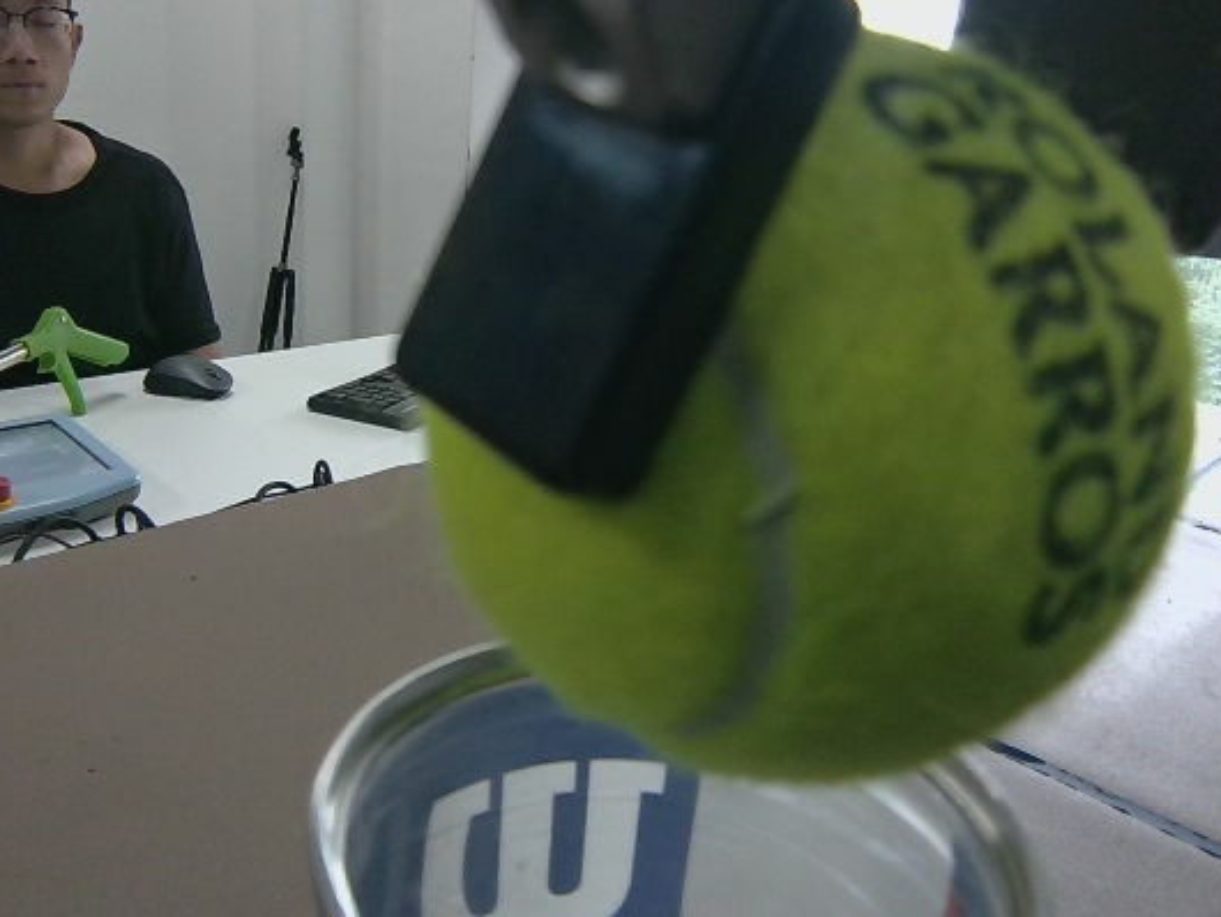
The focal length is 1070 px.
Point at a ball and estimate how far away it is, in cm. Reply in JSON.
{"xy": [899, 514], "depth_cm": 8.8}
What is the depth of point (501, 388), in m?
0.089
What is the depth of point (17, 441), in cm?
102.4
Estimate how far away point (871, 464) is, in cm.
8.7
